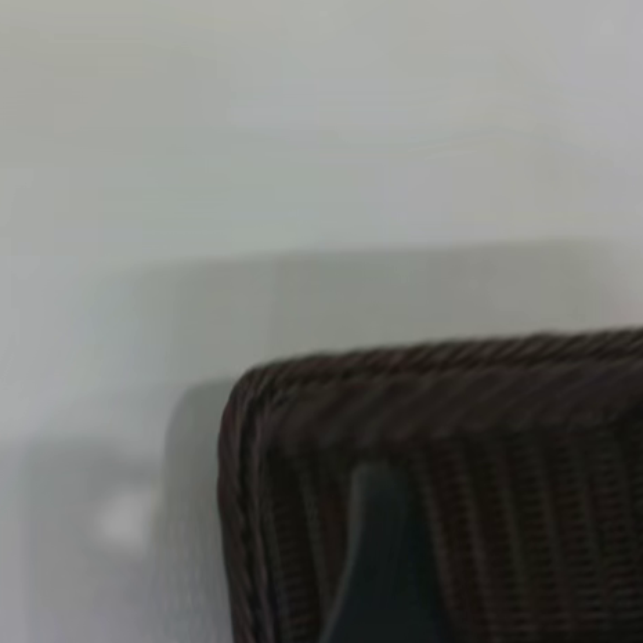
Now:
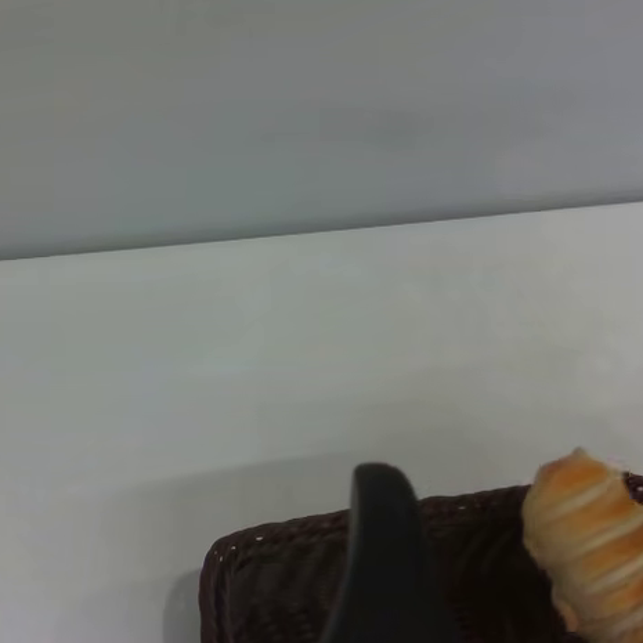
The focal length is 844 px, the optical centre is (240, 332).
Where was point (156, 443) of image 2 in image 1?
[170, 217]
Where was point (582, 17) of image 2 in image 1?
out of view
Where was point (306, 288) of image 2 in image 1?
[382, 22]
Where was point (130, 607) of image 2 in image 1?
[125, 422]
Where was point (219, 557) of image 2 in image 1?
[249, 392]
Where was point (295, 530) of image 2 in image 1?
[353, 365]
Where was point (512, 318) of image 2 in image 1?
[641, 92]
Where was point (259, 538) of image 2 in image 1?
[305, 372]
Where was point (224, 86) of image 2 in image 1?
out of view
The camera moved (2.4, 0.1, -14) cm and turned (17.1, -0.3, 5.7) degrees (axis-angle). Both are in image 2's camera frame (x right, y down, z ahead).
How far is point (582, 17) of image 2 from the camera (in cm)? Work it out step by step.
In image 1: out of view, so can't triangulate
Depth by eye ≈ 58.7 cm
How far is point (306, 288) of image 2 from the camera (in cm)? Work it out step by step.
In image 1: (382, 22)
Lens distortion: small
Corrected for the turn = (382, 22) rotated by (-17.1, 0.3, -5.7) degrees = (360, 275)
Disparity in x = 360 - 306 = 54 px
Pixels from centre = 360 - 240 = 120 px
Depth = (focal length · move right - pixels from centre · move ahead) / disparity = (844 · 2.4 - 120 · (-14)) / 54 = (2025.6 - (-1680)) / 54 = 3705.6 / 54 = 68.6 cm
